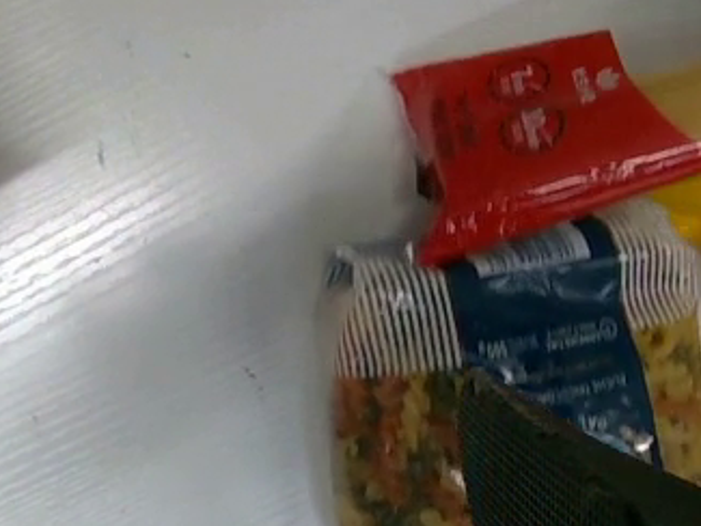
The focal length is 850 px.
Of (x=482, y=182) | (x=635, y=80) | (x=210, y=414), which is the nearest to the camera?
(x=482, y=182)

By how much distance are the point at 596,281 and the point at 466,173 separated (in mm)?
58

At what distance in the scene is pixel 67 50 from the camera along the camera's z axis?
1.021 ft

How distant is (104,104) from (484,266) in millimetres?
152

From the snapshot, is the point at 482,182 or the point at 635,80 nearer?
the point at 482,182

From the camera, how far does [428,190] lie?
340 mm

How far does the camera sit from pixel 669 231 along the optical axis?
0.31 m

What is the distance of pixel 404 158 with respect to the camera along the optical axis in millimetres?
341

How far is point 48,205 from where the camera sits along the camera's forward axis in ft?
1.02

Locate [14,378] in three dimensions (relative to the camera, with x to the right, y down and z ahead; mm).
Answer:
(-128, 44, 308)

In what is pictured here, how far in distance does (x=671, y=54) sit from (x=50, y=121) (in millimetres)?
251

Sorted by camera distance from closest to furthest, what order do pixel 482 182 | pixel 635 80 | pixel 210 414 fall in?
pixel 482 182 < pixel 635 80 < pixel 210 414

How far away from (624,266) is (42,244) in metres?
0.21

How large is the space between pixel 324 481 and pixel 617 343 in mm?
122

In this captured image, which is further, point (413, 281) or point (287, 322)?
point (287, 322)

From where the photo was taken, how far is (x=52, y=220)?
12.23 inches

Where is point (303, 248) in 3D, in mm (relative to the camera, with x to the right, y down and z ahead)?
(-19, -5, 332)

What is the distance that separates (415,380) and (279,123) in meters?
0.11

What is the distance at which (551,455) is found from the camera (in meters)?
0.11

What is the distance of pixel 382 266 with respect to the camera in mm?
296

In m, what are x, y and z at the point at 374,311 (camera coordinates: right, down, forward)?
(0.007, 0.016, 0.288)

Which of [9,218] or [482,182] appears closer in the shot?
[482,182]

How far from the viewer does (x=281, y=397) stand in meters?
0.33
